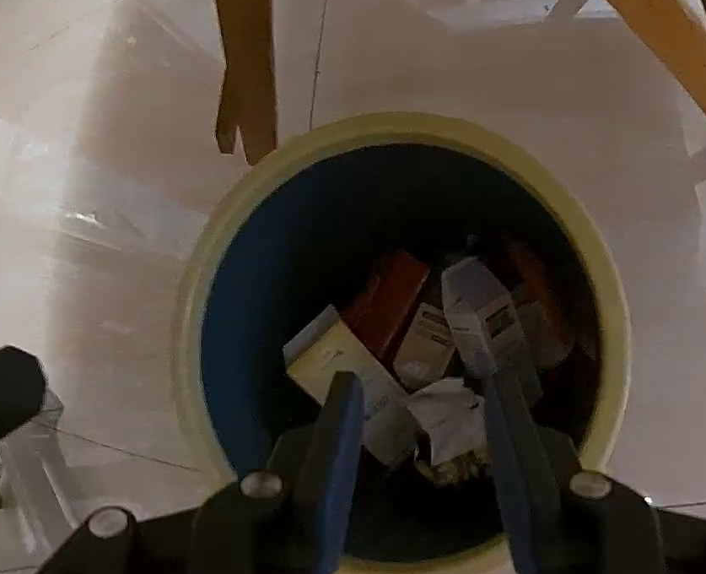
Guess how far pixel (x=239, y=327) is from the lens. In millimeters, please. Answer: roughly 315 millimeters
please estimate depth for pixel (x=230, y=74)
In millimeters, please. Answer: roughly 355 millimeters
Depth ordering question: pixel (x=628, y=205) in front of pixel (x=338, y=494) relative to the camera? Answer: no
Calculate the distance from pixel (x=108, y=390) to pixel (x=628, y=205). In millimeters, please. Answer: roughly 669 millimeters
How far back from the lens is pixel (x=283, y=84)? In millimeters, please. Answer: roughly 590 millimeters
